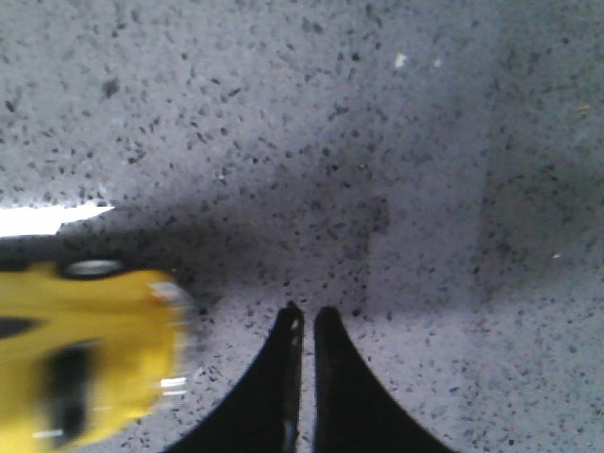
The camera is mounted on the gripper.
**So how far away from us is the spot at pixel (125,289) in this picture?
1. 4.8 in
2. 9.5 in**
1.

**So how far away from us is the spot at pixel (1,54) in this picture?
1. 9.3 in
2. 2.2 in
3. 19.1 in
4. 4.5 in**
4.

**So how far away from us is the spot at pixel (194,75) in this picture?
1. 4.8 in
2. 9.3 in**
1.

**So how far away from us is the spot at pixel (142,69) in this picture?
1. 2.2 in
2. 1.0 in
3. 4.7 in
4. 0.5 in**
3.

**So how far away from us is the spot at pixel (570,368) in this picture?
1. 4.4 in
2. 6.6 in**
2.

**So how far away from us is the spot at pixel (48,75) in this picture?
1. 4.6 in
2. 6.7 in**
1.

